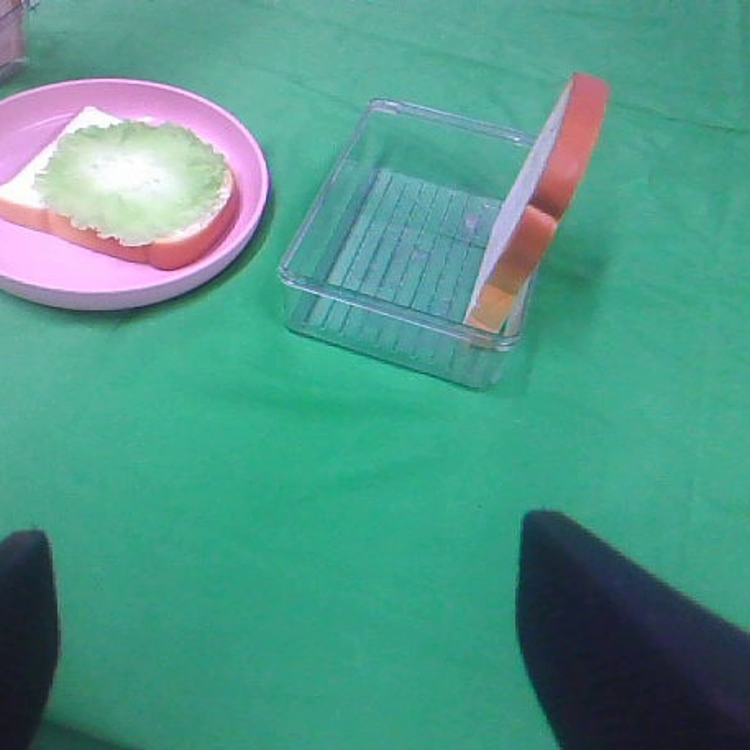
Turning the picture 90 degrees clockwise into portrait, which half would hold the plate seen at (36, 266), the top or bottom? top
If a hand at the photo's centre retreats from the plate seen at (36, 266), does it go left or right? right
